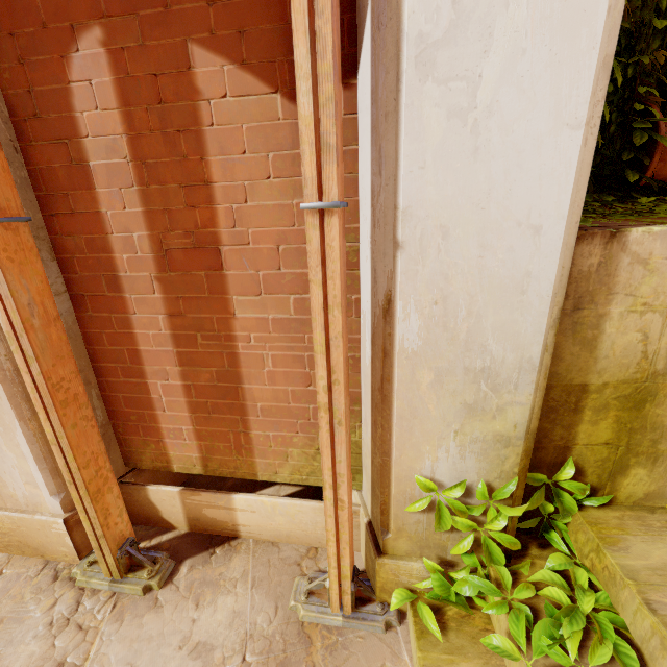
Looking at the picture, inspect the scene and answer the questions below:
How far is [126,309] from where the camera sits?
2.01m

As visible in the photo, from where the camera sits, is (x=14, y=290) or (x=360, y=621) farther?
(x=360, y=621)

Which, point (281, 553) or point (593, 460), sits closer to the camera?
point (593, 460)

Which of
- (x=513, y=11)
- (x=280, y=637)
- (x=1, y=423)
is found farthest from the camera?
(x=1, y=423)

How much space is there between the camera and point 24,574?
2242 mm

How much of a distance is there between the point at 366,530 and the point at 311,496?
2.76ft

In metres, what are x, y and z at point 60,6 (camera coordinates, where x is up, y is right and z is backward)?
(1.48, -1.23, -1.51)

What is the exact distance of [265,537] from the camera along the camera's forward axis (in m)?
2.39

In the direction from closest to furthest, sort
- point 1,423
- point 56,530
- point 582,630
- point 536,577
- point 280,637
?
1. point 582,630
2. point 536,577
3. point 280,637
4. point 1,423
5. point 56,530

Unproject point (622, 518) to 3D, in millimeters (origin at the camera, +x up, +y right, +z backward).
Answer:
(-952, 1489, -1717)

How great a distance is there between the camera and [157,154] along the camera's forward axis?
1.67 meters

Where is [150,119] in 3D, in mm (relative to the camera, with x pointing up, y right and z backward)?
(1036, -885, -1613)

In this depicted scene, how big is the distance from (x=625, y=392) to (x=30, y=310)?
9.27ft

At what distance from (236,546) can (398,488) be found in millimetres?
1433

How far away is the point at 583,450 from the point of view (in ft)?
5.56

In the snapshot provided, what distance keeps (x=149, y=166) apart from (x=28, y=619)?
8.93 feet

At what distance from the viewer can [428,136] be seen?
3.72 ft

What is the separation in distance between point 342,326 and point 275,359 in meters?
0.79

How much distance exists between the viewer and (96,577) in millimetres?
2158

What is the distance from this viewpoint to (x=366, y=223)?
1.52 metres

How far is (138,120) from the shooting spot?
162cm

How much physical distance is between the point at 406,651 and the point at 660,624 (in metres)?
1.15

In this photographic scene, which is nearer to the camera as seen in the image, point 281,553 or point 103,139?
point 103,139
